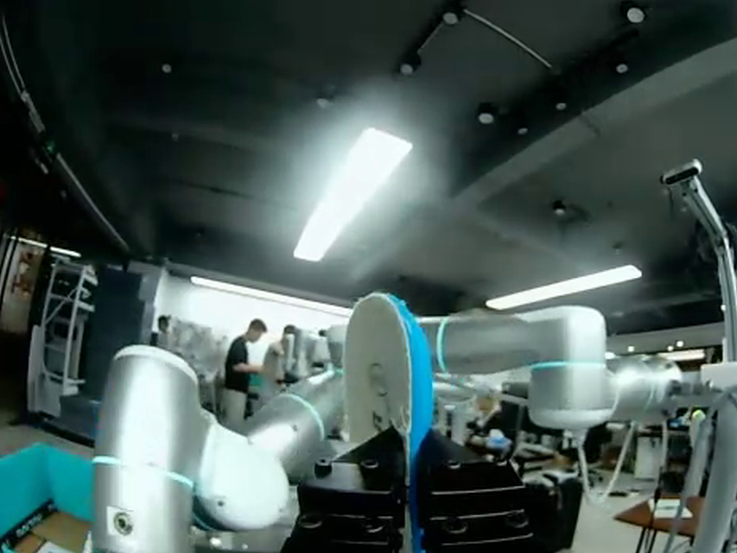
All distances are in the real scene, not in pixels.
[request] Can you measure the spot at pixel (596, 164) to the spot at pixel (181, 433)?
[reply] 130.1 in
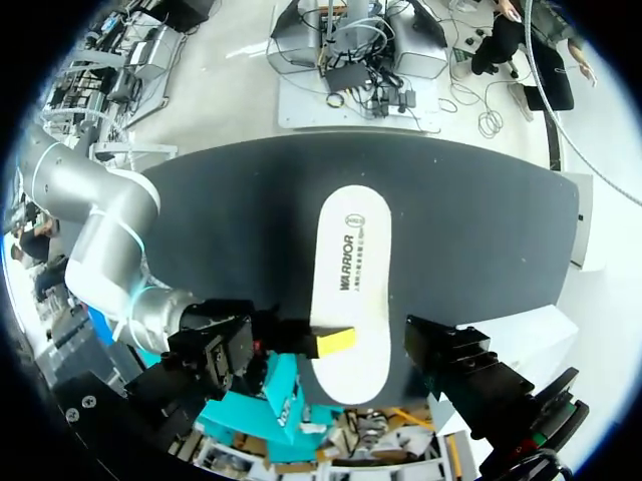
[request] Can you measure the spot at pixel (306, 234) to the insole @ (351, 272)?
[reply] 7.1 in
